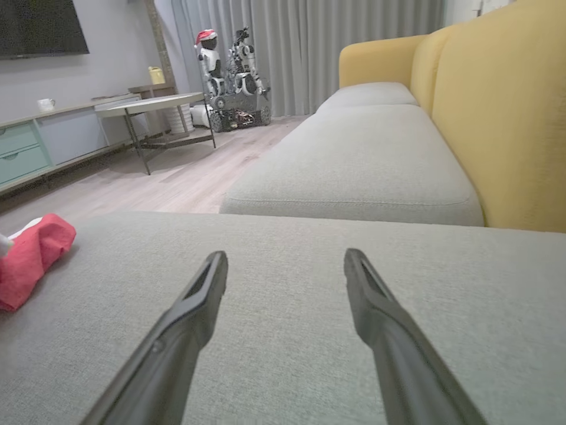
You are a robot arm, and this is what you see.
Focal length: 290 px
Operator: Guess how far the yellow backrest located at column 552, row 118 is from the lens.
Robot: 40.3 cm
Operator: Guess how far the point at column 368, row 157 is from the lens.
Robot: 69.6 cm
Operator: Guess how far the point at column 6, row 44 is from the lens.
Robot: 194.2 cm
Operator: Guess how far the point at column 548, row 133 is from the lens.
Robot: 41.2 cm
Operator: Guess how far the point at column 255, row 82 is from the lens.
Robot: 334.4 cm
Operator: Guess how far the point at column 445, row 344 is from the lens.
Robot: 21.3 cm
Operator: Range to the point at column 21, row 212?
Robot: 173.3 cm
